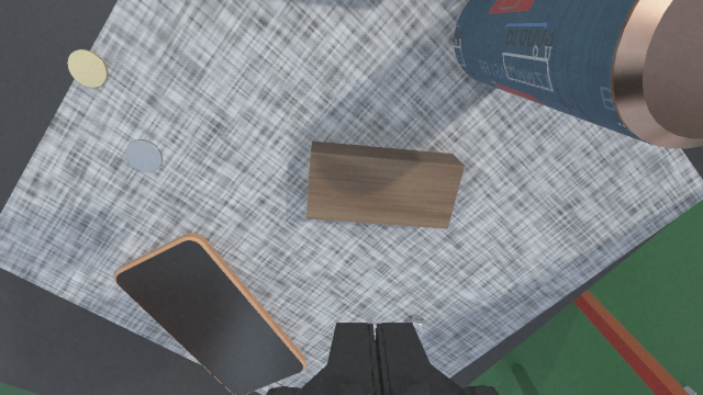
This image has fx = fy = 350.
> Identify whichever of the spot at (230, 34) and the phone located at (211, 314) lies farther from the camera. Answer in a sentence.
The farther one is the phone located at (211, 314).
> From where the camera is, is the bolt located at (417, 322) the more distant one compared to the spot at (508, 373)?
no
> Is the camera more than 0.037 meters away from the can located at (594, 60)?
yes
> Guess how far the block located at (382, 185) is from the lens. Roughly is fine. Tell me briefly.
0.21 meters from the camera.
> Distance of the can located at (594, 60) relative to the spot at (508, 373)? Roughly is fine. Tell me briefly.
Around 2.05 meters, point to point.
